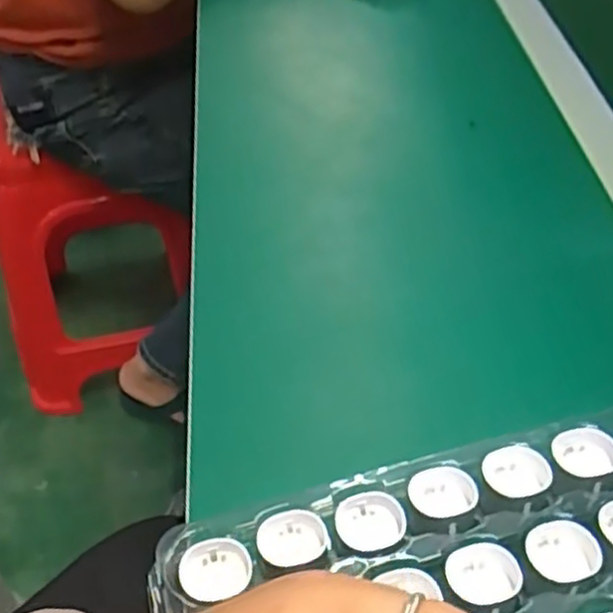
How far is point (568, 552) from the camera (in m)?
0.317
